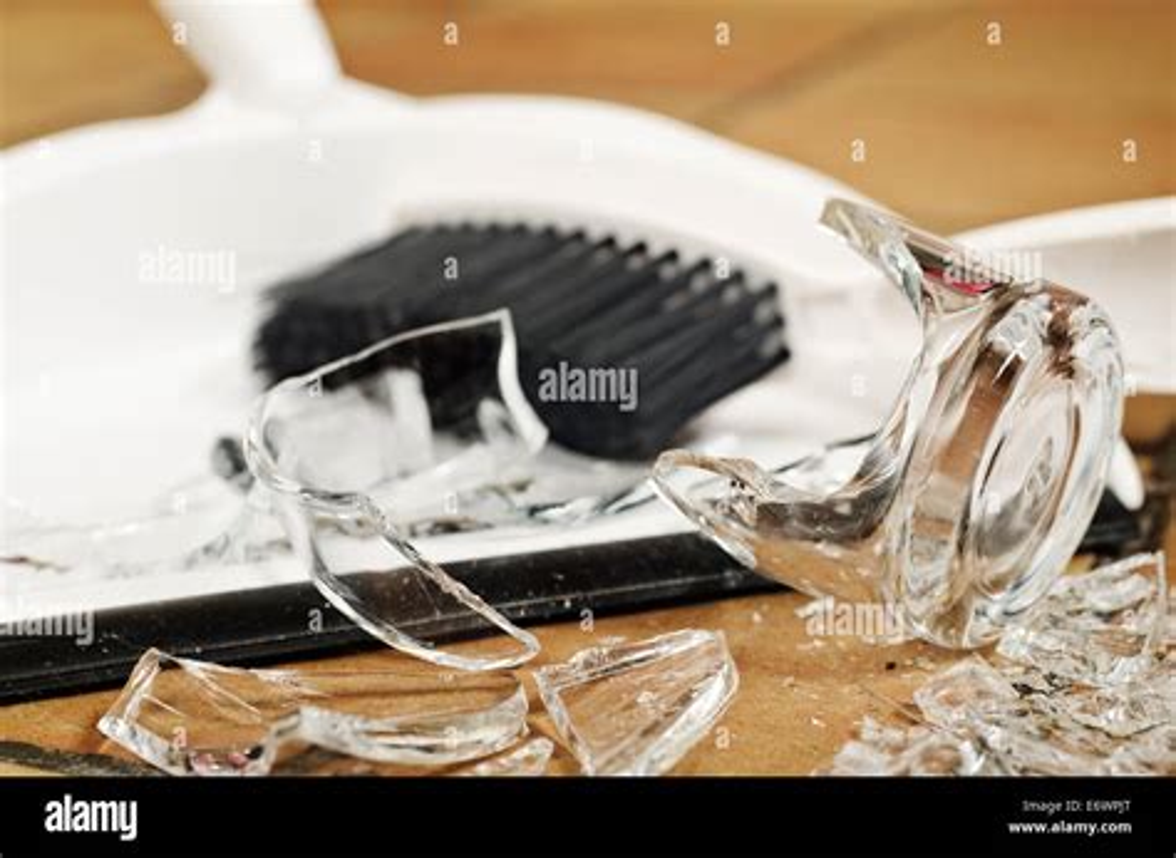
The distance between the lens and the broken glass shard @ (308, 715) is 56 centimeters.
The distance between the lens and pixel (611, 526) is 64 centimeters.
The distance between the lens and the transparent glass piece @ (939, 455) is 57 centimeters.
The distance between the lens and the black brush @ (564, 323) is 73 centimeters.
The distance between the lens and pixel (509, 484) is 67 centimeters.
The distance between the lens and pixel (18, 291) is 77 centimeters.
